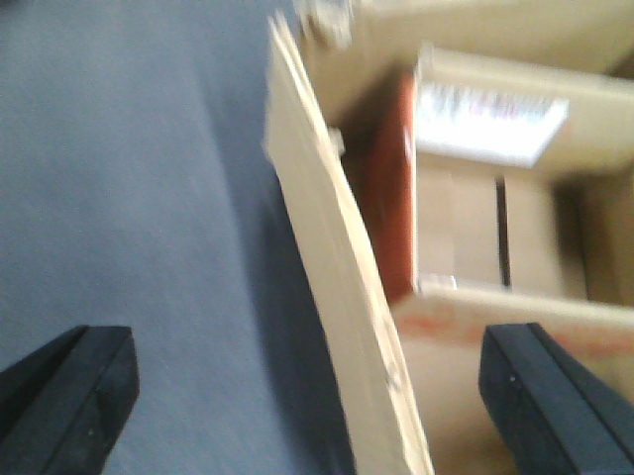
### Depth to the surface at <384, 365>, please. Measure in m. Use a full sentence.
The depth of the surface at <384, 365> is 0.196 meters.

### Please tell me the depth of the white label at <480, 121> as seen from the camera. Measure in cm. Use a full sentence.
The estimated depth of the white label at <480, 121> from the camera is 33.0 centimeters.

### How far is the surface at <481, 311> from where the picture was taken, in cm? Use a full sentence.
In camera coordinates, the surface at <481, 311> has a depth of 26.7 centimeters.

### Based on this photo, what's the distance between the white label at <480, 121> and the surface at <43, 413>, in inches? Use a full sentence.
In the real scene, the white label at <480, 121> and the surface at <43, 413> are separated by 12.4 inches, point to point.

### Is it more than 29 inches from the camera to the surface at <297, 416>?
No

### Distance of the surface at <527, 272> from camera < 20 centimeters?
No

